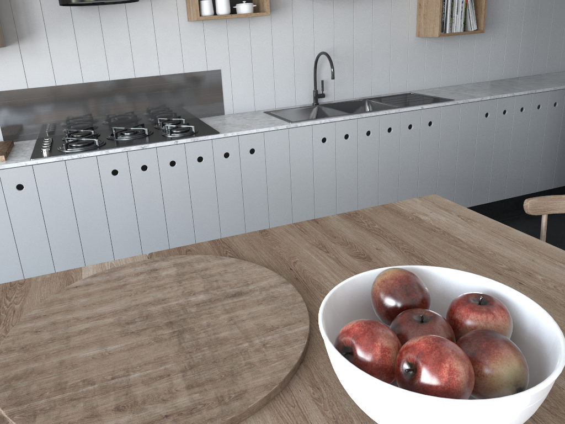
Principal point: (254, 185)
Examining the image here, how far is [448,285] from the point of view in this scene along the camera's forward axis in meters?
0.80

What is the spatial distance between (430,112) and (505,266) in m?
2.18

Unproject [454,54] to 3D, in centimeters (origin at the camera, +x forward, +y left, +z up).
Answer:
(374, -153, 101)

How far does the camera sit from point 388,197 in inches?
126

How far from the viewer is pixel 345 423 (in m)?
0.72

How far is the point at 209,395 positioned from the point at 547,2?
434 centimetres

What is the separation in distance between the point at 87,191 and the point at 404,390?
2.24 metres

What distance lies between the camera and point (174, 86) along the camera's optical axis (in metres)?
3.09

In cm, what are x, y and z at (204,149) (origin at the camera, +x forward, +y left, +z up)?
(268, 28, 20)

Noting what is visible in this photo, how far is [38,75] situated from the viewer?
9.24ft

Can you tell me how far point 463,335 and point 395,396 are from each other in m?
0.16

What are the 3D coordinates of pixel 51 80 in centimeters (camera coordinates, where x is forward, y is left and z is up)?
(284, 119, 62)

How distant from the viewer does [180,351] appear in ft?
2.87

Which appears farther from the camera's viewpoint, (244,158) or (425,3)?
(425,3)

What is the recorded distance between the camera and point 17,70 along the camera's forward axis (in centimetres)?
277

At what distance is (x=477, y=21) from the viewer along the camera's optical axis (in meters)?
3.50

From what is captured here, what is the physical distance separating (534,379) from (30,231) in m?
2.38

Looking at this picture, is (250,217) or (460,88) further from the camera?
(460,88)

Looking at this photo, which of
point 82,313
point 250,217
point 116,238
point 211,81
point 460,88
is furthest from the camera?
point 460,88

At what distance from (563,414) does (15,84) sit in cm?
291

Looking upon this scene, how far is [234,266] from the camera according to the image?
1.17 metres

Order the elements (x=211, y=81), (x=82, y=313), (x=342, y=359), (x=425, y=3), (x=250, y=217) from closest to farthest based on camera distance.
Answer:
(x=342, y=359), (x=82, y=313), (x=250, y=217), (x=211, y=81), (x=425, y=3)

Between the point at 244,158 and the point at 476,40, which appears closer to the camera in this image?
the point at 244,158
